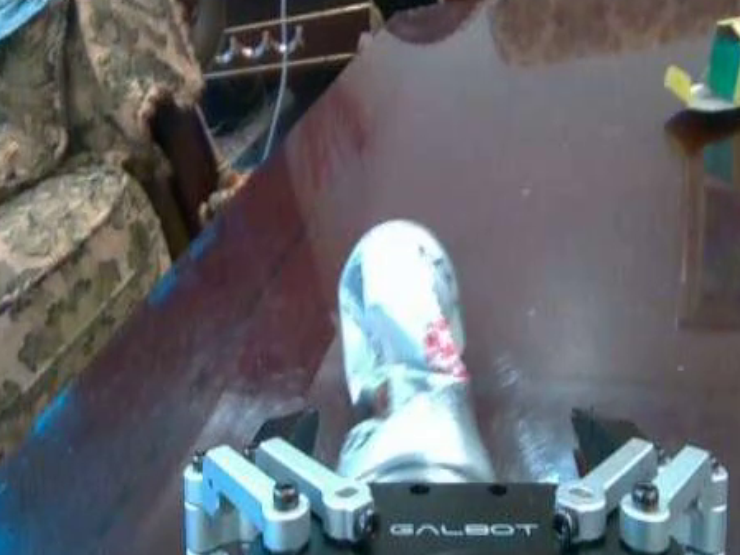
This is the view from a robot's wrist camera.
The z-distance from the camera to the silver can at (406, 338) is 212 mm.
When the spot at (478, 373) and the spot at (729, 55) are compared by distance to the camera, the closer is the spot at (478, 373).
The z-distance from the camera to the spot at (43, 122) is 850 mm.
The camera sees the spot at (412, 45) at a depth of 669 mm.
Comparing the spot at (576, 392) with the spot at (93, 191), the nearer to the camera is the spot at (576, 392).
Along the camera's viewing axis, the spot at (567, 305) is 273 mm out.
